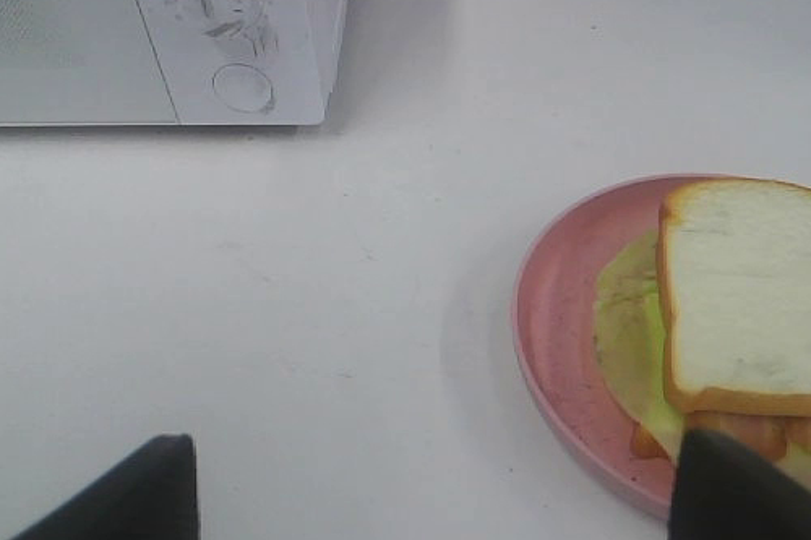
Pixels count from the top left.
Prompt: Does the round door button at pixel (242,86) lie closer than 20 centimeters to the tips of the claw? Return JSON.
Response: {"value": false}

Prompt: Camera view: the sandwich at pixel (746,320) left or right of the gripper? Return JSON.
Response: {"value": "right"}

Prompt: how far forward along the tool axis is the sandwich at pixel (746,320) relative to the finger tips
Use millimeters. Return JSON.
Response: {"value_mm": 235}

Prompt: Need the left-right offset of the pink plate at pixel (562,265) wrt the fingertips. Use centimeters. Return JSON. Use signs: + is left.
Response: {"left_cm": -7.8}

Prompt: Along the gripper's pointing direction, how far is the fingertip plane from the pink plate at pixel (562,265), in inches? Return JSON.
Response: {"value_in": 12.6}

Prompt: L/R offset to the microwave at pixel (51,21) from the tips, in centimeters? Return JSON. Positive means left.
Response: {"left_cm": 20.9}

